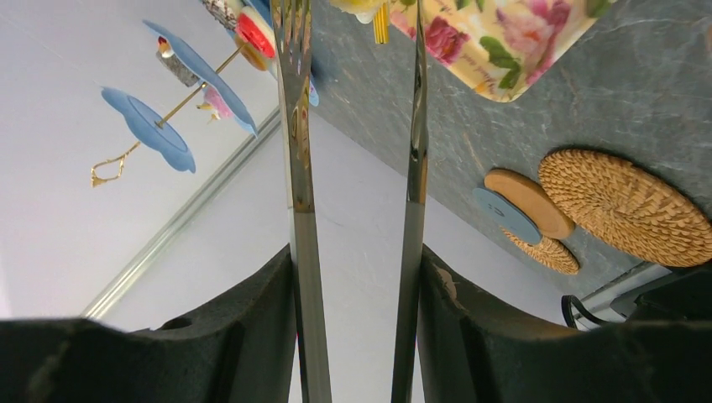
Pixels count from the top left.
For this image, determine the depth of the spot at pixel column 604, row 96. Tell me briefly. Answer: The spot at pixel column 604, row 96 is at a depth of 17.2 centimetres.
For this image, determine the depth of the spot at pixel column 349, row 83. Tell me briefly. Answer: The spot at pixel column 349, row 83 is at a depth of 44.4 centimetres.
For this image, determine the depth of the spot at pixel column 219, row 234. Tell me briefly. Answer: The spot at pixel column 219, row 234 is at a depth of 83.8 centimetres.
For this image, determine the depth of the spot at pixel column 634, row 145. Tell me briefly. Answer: The spot at pixel column 634, row 145 is at a depth of 18.3 centimetres.
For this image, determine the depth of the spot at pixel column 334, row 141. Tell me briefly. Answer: The spot at pixel column 334, row 141 is at a depth of 82.7 centimetres.
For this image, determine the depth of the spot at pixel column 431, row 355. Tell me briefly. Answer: The spot at pixel column 431, row 355 is at a depth of 10.2 centimetres.
